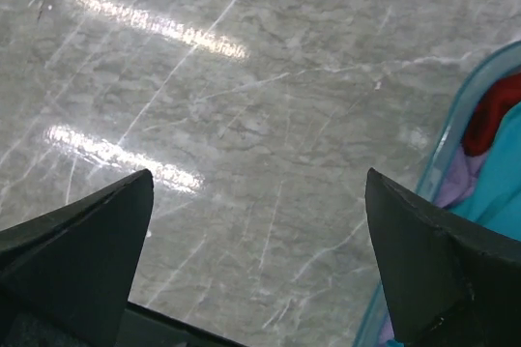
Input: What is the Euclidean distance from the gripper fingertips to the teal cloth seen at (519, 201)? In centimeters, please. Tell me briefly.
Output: Around 21.2 centimeters, I'd say.
